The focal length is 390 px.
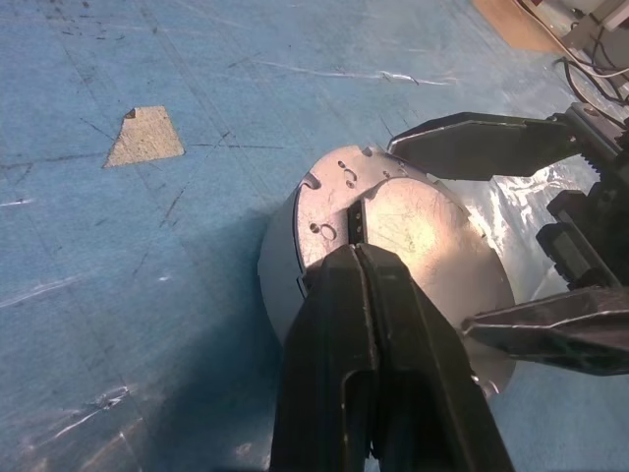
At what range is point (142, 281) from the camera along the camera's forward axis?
11.3 centimetres

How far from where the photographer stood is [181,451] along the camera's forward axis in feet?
0.318

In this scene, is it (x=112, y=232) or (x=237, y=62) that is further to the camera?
(x=237, y=62)

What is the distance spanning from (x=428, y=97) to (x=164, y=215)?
0.239 meters

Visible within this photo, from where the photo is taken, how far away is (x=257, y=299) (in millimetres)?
130

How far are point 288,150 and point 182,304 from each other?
0.295 ft

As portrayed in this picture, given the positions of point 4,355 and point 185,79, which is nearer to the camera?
point 4,355

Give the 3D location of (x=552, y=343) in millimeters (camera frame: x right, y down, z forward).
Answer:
(58, 26, 94)

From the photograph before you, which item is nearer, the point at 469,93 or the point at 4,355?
the point at 4,355

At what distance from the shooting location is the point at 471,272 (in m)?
0.129

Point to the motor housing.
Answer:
(281, 263)

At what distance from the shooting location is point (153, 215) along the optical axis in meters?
0.126

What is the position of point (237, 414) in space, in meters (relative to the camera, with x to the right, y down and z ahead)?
(-0.022, 0.050, 0.108)

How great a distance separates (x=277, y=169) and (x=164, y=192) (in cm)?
5.2

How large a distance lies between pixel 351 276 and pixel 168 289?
6.4 centimetres

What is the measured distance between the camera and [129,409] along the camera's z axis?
3.75 inches

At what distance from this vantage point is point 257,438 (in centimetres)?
10.8

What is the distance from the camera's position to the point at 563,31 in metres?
0.756
